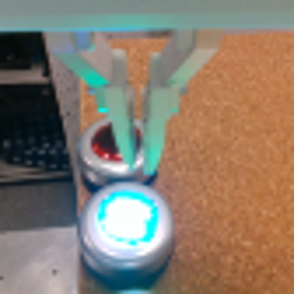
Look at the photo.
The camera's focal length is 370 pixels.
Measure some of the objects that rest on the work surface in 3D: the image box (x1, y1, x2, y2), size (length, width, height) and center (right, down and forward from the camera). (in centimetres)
- silver round push light: [77, 182, 175, 276]; [6.3, 6.2, 4.2]; [-1.5, 6.4, 26.4] cm

